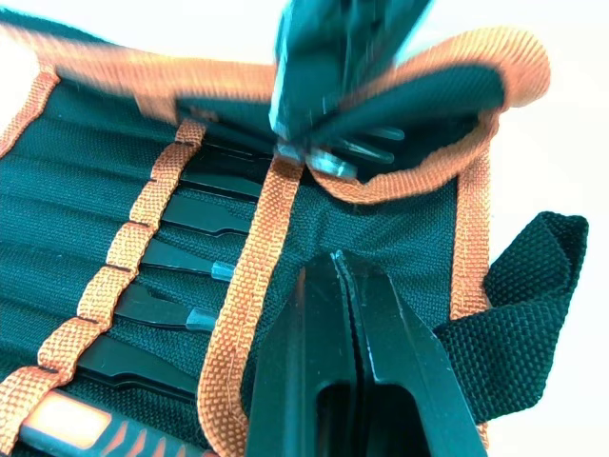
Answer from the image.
(1) What distance is point (257,322) from the camera at (meters)?
Solution: 0.088
(2) What's the spatial distance between the small black strap @ (533,286) and point (234,289) (meters)?
Solution: 0.069
(3) Estimate how far from the lens the small black strap @ (533,286) is. (in meters)
Solution: 0.083
(4) So is the tweezers @ (195,267) further from the camera than 0.05 metres, would you say? Answer yes or no.
Solution: yes
(5) How far apart are point (257,322) and the tweezers @ (195,267) in real space, point to point (meters)?
Solution: 0.024
(6) How far is point (499,249) from point (327,106) (meters)?
Solution: 0.059
(7) Distance of point (327,106) from the lens (meters)?
Solution: 0.085
